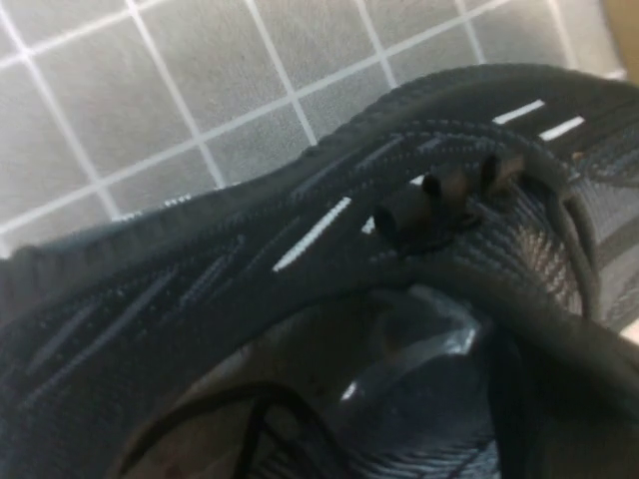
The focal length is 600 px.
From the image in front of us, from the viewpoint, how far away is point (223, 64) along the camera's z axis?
220 mm

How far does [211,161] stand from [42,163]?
5.7 cm

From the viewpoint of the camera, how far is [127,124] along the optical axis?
21.4cm

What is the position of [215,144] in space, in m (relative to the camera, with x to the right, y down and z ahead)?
(-0.035, -0.038, 0.223)

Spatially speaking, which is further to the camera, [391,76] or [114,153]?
[391,76]

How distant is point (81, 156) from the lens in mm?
211

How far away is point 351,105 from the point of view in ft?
0.770

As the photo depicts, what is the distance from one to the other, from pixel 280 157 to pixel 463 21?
93 millimetres

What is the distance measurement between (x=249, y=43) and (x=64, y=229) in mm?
94

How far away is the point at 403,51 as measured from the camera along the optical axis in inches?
9.35

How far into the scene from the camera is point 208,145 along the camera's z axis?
0.222 meters

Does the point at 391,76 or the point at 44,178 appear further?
the point at 391,76

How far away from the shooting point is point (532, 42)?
25.2 centimetres

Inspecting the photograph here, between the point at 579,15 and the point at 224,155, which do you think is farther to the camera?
the point at 579,15

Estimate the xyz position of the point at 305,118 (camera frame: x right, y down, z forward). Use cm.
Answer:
(-0.2, -4.9, 23.0)

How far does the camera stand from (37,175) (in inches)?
8.20

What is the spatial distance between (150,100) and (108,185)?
0.034m

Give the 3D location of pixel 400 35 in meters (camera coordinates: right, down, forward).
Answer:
(0.035, -0.083, 0.236)

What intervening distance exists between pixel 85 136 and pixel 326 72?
3.60 inches

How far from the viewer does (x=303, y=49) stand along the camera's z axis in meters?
0.227

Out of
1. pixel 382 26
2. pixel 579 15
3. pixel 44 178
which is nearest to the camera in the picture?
pixel 44 178

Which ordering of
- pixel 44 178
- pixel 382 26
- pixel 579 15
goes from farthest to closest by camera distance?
1. pixel 579 15
2. pixel 382 26
3. pixel 44 178
